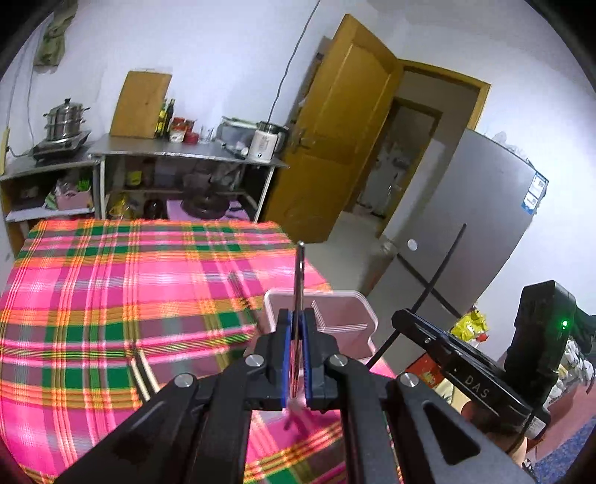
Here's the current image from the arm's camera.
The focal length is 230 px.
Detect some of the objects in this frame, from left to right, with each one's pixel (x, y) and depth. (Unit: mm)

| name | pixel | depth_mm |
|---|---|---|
| wooden cutting board | [142, 94] | 890 |
| dark glass bottle | [169, 112] | 1074 |
| wooden door | [344, 113] | 1411 |
| pink plastic basket | [347, 316] | 328 |
| gray refrigerator | [484, 187] | 715 |

